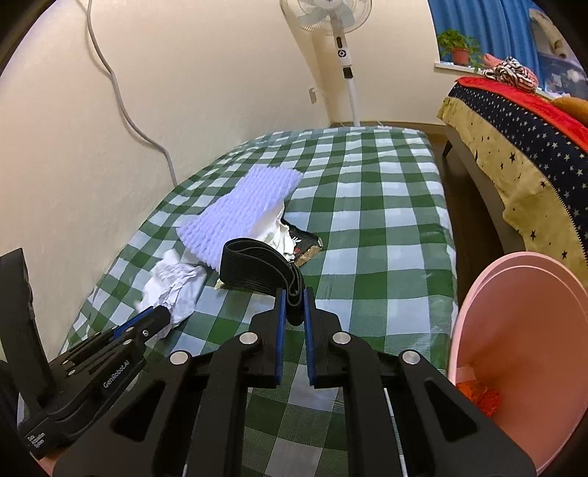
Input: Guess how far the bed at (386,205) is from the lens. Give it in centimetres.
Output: 24.1cm
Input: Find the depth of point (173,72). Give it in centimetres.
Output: 34.0cm
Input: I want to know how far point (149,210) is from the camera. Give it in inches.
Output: 14.8in
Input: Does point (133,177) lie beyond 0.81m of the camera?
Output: No
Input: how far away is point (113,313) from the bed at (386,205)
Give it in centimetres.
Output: 36.4cm
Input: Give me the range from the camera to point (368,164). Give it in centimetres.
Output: 32.2cm
